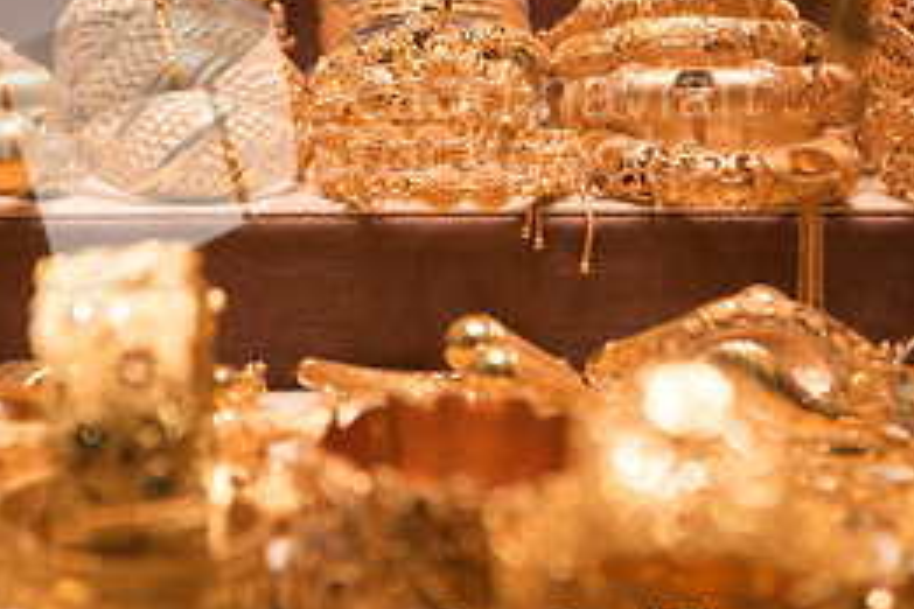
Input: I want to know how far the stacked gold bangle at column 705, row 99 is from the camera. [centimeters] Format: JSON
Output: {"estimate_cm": 48.2}
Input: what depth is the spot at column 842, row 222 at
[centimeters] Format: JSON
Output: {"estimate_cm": 48.8}
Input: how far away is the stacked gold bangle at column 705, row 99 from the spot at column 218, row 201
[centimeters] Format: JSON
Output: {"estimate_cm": 11.6}
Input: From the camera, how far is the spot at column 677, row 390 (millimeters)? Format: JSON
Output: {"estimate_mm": 355}
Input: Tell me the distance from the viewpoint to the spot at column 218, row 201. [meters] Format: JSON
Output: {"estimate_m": 0.492}
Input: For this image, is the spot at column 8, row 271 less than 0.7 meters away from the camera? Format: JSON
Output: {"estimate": true}
